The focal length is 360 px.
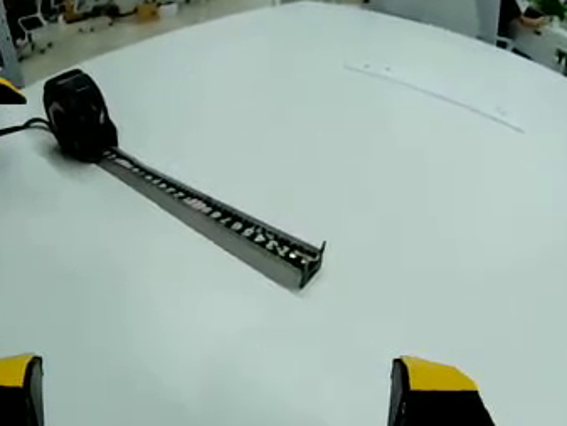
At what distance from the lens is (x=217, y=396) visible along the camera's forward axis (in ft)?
0.521

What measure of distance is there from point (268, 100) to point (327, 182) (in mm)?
152

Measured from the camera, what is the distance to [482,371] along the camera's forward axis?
0.169m

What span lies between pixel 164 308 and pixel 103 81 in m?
0.440

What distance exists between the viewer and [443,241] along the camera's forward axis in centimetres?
23.9

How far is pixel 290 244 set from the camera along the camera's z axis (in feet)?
0.752

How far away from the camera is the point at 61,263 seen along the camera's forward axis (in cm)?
20.6

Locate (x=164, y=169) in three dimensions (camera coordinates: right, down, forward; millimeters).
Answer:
(-101, -37, 290)

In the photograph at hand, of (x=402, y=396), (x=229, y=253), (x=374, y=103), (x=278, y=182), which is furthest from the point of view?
(x=374, y=103)

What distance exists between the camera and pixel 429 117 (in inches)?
14.48

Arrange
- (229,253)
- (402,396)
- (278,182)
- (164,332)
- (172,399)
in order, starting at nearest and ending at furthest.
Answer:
(402,396)
(172,399)
(164,332)
(229,253)
(278,182)

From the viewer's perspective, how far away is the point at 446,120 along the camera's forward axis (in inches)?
14.43

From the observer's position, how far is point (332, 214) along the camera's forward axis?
0.255 m

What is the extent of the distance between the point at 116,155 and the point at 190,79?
7.07 inches

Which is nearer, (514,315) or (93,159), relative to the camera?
(514,315)

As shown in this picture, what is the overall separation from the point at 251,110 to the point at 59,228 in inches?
8.94

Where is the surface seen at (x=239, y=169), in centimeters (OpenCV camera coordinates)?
(-3.6, -3.6, 28.8)

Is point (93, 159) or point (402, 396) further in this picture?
point (93, 159)

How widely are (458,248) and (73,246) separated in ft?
0.894

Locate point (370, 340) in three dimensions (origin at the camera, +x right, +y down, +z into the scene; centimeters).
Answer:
(5.0, 7.1, 18.5)

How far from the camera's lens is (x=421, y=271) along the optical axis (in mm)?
220

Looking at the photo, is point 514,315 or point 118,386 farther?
point 514,315

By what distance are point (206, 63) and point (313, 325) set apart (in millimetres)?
426
